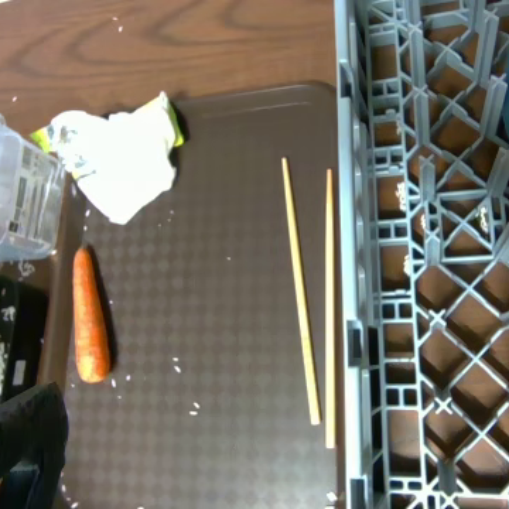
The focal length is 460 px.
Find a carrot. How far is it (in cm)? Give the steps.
Position in the image: (94, 359)
Edges: (79, 251), (95, 382)
Size in the image = sqrt((95 - 79)^2 + (382 - 251)^2) = 132 px
True size: about 13.0 cm
Distance = focal length * true size / size in the image = 460 * 13.0 / 132 = 45.3 cm
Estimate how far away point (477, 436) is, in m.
0.336
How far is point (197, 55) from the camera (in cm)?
49.8
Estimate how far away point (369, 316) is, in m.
0.329
